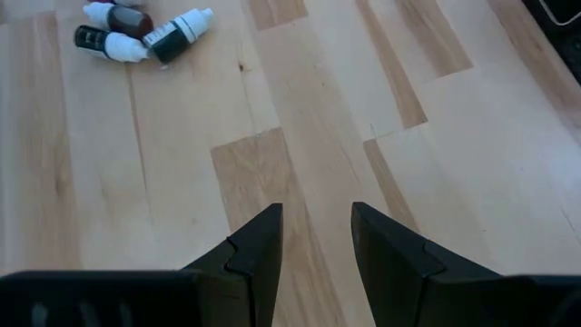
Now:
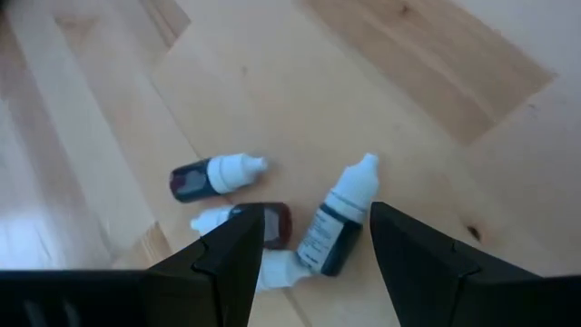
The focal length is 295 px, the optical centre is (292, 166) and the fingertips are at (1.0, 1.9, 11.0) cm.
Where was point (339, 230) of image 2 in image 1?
[172, 29]
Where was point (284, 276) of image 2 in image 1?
[129, 48]
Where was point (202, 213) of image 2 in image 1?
[92, 3]
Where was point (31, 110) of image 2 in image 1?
out of view
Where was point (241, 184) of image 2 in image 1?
out of view
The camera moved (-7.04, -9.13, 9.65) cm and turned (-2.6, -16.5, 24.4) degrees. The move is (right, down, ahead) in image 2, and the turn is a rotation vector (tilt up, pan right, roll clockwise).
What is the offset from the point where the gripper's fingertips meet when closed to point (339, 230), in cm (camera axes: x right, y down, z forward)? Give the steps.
Match in image 1: (172, 29)
Lens distortion: small
Without the rotation = (172, 29) rotated by (2.6, 16.5, -24.4) degrees = (216, 67)
Parallax in y = 67 − 230 = -163 px
Pixels from centre = 67 − 166 = -99 px
Depth = (focal length × move down − pixels from centre × move ahead) / parallax = (295 × (-9.13) − (-99) × 9.65) / (-163) = (-2693.35 − (-955.35)) / (-163) = -1738 / (-163) = 10.7 cm
Right of the camera = (x − centre x) × depth / focal length = (339 − 292) × 10.7 / 295 = 1.7 cm
Down from the camera = (y − centre y) × depth / focal length = (230 − 166) × 10.7 / 295 = 2.3 cm
Offset = (right, down, depth) − fingertips = (1.7, 2.3, 10.7) − (1.0, 1.9, 11.0) = (0.7, 0.4, -0.3) cm
Between the fingers? yes
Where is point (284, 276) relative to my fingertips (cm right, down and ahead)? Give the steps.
Match in image 1: (129, 48)
Lens distortion: small
Without the rotation = (129, 48) rotated by (2.6, 16.5, -24.4) degrees = (192, 101)
Parallax in y = 101 − 276 = -175 px
Pixels from centre = 101 − 166 = -65 px
Depth = (focal length × move down − pixels from centre × move ahead) / parallax = (295 × (-9.13) − (-65) × 9.65) / (-175) = (-2693.35 − (-627.25)) / (-175) = -2066.1 / (-175) = 11.8 cm
Right of the camera = (x − centre x) × depth / focal length = (284 − 292) × 11.8 / 295 = -0.3 cm
Down from the camera = (y − centre y) × depth / focal length = (276 − 166) × 11.8 / 295 = 4.4 cm
Offset = (right, down, depth) − fingertips = (-0.3, 4.4, 11.8) − (1.0, 1.9, 11.0) = (-1.3, 2.5, 0.8) cm
Between the fingers? no
